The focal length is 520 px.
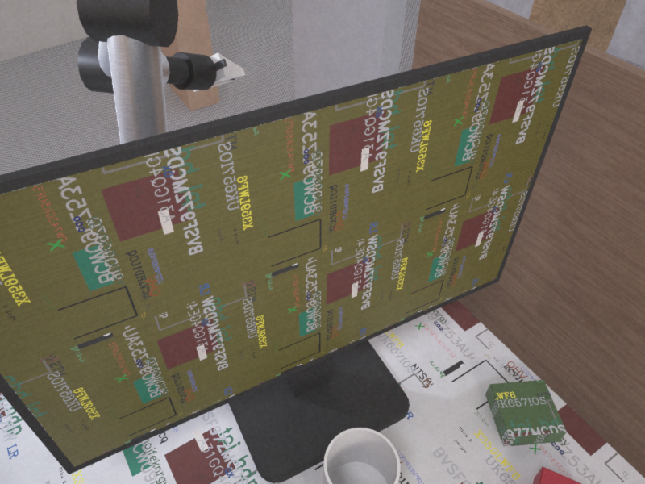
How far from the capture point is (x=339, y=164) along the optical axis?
1.496ft

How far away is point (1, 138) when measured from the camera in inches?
91.84

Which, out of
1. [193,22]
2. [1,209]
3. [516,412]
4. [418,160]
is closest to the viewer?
[1,209]

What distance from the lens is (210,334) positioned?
0.521 m

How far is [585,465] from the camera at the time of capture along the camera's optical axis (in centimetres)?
65.9

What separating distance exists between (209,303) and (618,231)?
0.639m

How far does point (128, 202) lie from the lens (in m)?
0.380

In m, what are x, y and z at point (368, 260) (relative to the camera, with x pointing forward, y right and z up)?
(0.570, 0.050, -0.020)

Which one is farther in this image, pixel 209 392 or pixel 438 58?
pixel 438 58

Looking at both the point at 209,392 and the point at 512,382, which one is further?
the point at 512,382

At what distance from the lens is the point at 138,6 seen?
54.3cm

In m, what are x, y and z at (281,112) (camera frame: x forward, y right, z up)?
(0.394, -0.031, 0.097)

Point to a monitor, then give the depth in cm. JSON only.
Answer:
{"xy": [267, 256], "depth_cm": 48.8}

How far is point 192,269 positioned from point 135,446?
1.142 ft

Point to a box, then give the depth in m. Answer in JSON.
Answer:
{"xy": [525, 413], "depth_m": 0.677}

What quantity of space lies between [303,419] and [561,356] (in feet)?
1.893

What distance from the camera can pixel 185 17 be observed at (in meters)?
2.221

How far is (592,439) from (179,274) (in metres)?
0.577

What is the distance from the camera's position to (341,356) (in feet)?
2.490
